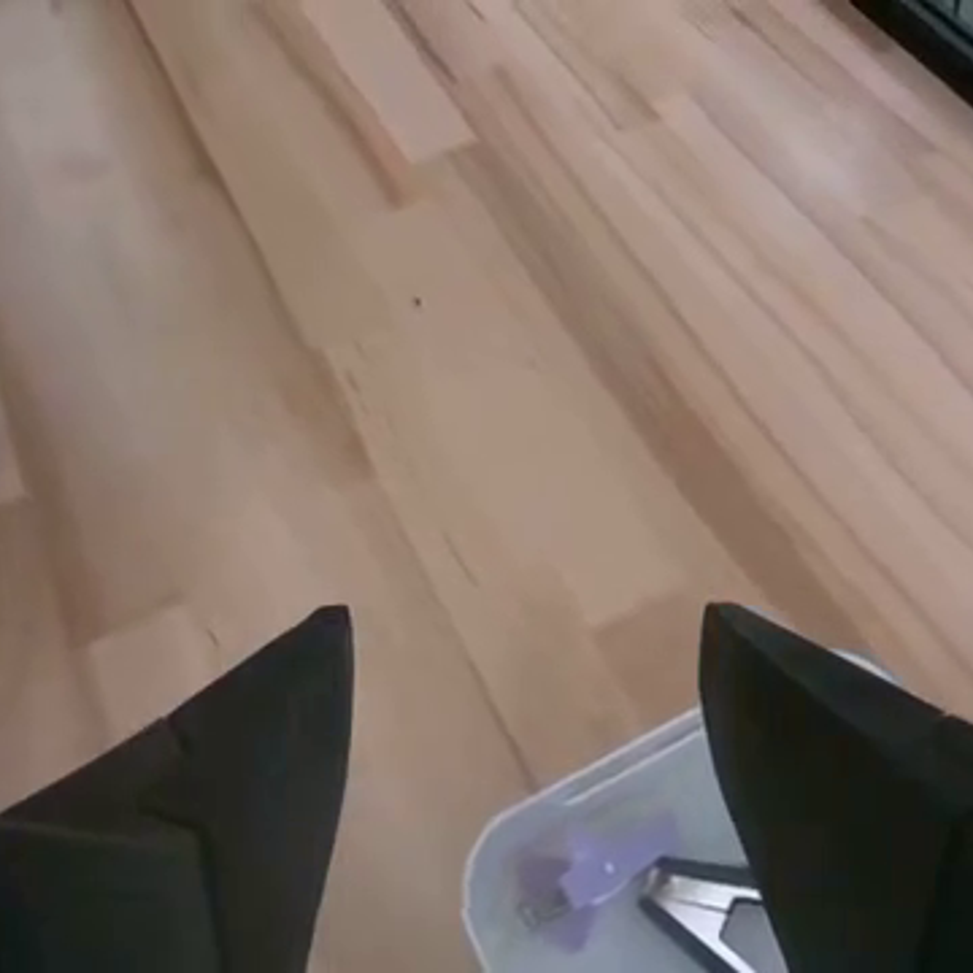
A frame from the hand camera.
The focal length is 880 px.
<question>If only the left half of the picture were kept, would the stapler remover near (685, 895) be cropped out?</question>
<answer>Yes</answer>
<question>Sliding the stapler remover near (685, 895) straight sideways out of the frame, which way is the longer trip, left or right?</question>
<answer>Left</answer>
